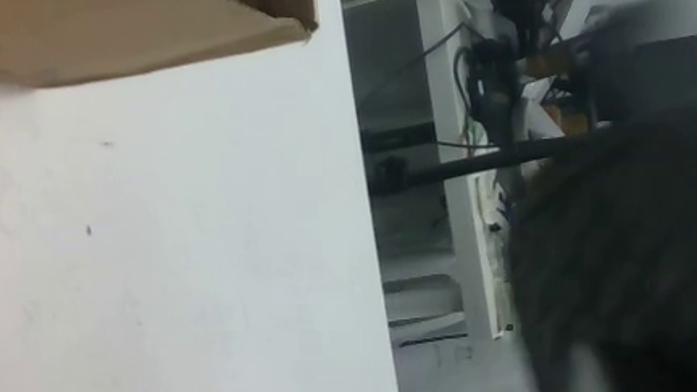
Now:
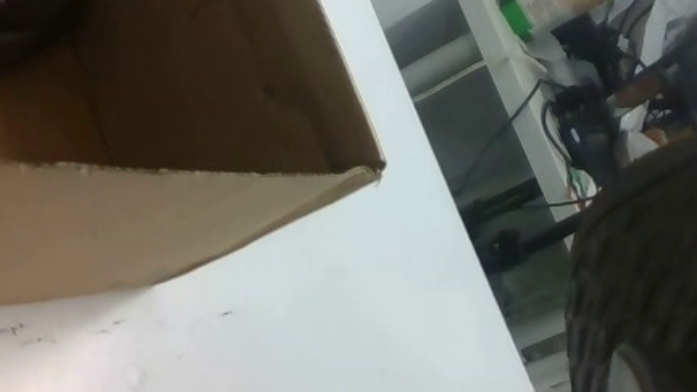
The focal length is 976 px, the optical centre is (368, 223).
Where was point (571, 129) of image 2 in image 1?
[478, 81]
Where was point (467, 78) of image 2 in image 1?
[393, 0]
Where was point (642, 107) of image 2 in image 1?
[547, 81]
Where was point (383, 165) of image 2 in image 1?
[314, 26]
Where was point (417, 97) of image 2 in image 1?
[342, 3]
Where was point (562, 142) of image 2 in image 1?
[467, 91]
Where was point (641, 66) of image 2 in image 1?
[557, 39]
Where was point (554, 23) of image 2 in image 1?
out of view
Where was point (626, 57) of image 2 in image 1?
[547, 27]
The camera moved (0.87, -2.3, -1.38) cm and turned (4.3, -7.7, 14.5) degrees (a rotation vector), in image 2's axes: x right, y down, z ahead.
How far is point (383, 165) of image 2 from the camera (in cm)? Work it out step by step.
Match in image 1: (314, 26)
Lens distortion: small
With the camera's turn undone = (314, 26) rotated by (-4.3, 7.7, -14.5) degrees = (406, 104)
Parallax in y = 104 - 165 = -61 px
Pixels from centre = 104 - 223 = -119 px
Depth = (focal length * move down - pixels from centre * move ahead) / parallax = (976 * (-2.3) - (-119) * (-1.38)) / (-61) = (-2244.8 - 164.22) / (-61) = -2409.02 / (-61) = 39.5 cm
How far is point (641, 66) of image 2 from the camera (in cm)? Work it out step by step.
Match in image 1: (557, 39)
Lens distortion: small
With the camera's turn undone = (557, 39) rotated by (-4.3, 7.7, -14.5) degrees = (648, 50)
Parallax in y = 50 - 66 = -16 px
Pixels from centre = 50 - 223 = -173 px
Depth = (focal length * move down - pixels from centre * move ahead) / parallax = (976 * (-2.3) - (-173) * (-1.38)) / (-16) = (-2244.8 - 238.74) / (-16) = -2483.54 / (-16) = 155.2 cm
